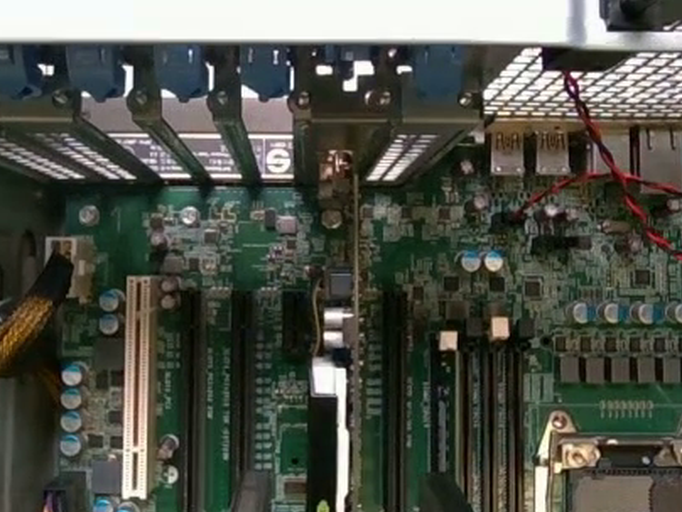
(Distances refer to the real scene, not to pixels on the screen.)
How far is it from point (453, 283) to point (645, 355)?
84 mm

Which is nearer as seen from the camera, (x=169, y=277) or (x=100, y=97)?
(x=100, y=97)

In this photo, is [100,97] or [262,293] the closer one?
[100,97]

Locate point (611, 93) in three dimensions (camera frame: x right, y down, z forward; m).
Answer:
(0.087, -0.052, 0.217)

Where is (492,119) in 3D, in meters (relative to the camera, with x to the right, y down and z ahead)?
(0.055, -0.050, 0.247)

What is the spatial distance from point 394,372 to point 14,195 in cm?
16.2

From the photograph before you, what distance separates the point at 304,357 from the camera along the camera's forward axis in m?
0.273

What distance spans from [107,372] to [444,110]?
17.7 centimetres

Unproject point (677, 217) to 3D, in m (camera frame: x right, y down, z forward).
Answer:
(0.140, -0.016, 0.286)

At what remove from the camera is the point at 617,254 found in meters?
0.283

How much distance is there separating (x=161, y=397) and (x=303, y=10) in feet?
0.619

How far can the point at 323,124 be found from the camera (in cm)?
17.0

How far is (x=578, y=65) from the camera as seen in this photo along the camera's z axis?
0.150m

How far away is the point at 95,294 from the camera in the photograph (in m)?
0.267

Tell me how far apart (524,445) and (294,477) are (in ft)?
0.309

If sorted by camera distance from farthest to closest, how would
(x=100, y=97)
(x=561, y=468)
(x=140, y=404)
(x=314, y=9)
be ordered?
(x=561, y=468) → (x=140, y=404) → (x=100, y=97) → (x=314, y=9)

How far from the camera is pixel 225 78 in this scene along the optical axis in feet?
0.539

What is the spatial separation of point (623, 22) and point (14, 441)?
9.31 inches

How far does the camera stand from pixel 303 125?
0.567 ft

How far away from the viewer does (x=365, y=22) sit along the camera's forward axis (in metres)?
0.127

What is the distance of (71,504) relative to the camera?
244mm

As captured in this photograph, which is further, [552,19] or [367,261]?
[367,261]

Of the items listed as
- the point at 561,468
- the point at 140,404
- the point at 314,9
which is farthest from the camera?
the point at 561,468
